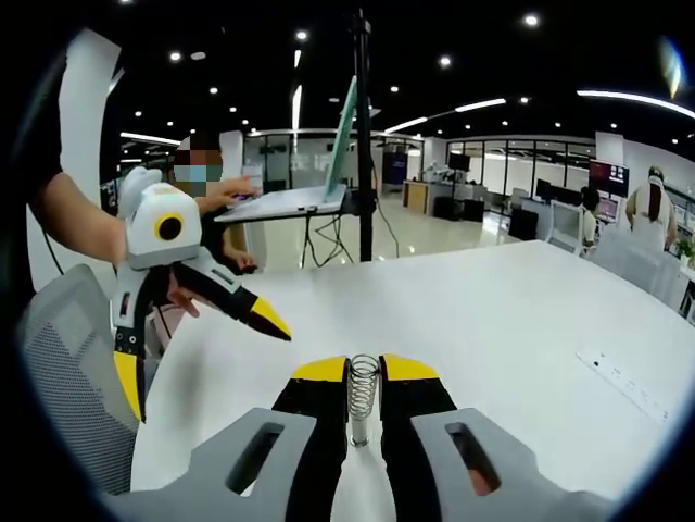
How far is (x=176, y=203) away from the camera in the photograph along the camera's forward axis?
0.139 meters

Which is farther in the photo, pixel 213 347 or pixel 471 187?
pixel 471 187

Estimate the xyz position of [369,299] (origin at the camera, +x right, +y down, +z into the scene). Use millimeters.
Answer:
(23, 76, 398)

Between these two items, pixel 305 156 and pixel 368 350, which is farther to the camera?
pixel 305 156

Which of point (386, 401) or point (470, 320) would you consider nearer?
point (386, 401)

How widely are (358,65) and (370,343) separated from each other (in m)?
0.612

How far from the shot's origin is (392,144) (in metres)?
5.273

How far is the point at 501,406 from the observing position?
0.172m

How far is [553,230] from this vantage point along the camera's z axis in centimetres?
180.0

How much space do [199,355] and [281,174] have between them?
5662 mm

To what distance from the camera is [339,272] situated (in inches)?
19.80

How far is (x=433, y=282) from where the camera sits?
0.459 meters

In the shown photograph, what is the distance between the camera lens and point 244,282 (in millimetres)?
443

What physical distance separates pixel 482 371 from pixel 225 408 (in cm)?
29.7

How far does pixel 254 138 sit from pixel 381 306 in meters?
5.992

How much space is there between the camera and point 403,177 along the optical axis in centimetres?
550.2

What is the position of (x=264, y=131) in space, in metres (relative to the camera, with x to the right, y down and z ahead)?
(-2.312, -3.132, 4.815)
